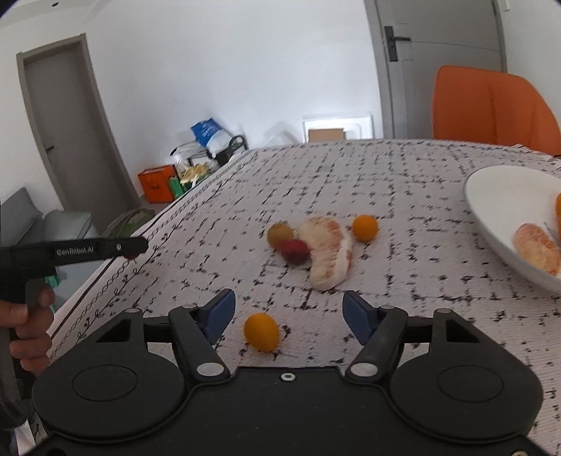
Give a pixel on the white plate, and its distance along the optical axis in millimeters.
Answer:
(498, 210), 210 millimeters

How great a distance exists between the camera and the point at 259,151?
21.62 inches

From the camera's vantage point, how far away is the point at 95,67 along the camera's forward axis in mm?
1789

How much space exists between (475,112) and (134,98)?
8.550ft

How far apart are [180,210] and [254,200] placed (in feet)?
0.408

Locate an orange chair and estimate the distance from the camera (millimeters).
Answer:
[491,105], 529 millimeters

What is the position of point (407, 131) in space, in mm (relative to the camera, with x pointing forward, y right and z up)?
(1477, 767, 642)

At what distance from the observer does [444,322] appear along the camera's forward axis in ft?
0.239

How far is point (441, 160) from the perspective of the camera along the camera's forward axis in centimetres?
34.6

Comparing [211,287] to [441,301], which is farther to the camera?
[211,287]

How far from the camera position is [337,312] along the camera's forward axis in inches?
7.14

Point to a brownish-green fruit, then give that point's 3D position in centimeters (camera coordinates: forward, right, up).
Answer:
[279, 234], at (24.4, -0.7, -0.3)

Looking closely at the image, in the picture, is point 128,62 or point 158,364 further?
point 128,62

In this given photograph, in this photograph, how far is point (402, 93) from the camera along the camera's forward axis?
1.349 meters

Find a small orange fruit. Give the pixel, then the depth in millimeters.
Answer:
(262,332), 156 millimeters

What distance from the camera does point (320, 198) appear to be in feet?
1.017

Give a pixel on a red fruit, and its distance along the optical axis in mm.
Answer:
(295, 250), 225 mm

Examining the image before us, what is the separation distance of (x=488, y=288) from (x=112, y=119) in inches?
122.74

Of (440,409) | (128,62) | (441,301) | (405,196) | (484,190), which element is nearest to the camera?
(440,409)

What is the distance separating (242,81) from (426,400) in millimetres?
1986

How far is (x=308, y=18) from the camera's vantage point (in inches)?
49.04

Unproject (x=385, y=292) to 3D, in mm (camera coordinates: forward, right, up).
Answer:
(186, 74, -46)
